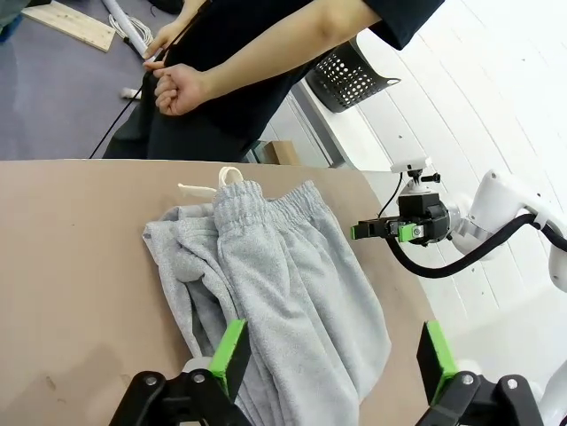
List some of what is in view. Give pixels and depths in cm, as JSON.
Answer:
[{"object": "basket", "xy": [349, 77], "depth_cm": 91.8}]

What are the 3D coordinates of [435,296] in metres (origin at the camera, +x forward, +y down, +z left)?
(1.845, 0.507, -0.975)

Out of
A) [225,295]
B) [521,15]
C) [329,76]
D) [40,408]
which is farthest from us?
[521,15]

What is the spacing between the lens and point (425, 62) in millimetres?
1631

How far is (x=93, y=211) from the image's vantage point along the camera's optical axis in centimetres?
23.2

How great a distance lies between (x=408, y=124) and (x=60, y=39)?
6.629 ft

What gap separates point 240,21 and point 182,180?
318mm

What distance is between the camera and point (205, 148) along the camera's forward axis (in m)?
0.60

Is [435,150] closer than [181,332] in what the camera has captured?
No

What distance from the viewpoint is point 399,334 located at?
1.799 ft

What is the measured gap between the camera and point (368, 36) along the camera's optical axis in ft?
5.72

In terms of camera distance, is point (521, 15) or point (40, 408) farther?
point (521, 15)

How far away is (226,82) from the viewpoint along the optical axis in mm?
484

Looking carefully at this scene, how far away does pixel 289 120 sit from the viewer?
2058 mm

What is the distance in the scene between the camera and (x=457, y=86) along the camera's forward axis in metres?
1.58

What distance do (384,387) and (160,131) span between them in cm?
62.8

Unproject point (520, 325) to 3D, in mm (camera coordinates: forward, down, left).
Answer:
(1548, 682, -1505)

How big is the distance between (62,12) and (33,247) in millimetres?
1862
